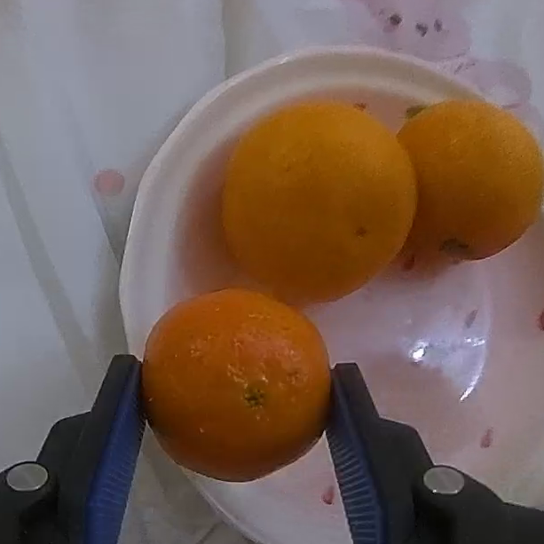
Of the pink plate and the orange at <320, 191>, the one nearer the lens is the orange.
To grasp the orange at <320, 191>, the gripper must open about 6.3 cm.
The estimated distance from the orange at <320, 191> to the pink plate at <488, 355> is 11.3 cm.
